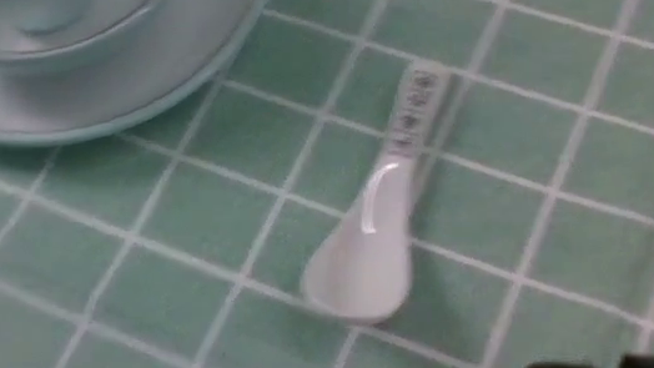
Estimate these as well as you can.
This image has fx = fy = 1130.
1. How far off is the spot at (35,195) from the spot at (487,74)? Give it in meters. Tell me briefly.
Measured point to point, the spot at (487,74) and the spot at (35,195) are 0.192 m apart.
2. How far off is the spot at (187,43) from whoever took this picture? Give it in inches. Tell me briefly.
The camera sees the spot at (187,43) at a depth of 18.3 in.
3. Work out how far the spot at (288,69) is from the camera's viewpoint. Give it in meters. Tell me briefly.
The range from the camera to the spot at (288,69) is 0.478 m.
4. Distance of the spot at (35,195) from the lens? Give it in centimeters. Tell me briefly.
The distance from the camera to the spot at (35,195) is 44.9 cm.
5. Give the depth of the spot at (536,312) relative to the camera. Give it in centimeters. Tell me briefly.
The z-distance from the camera to the spot at (536,312) is 42.9 cm.
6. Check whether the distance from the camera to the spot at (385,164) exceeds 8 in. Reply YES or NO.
YES
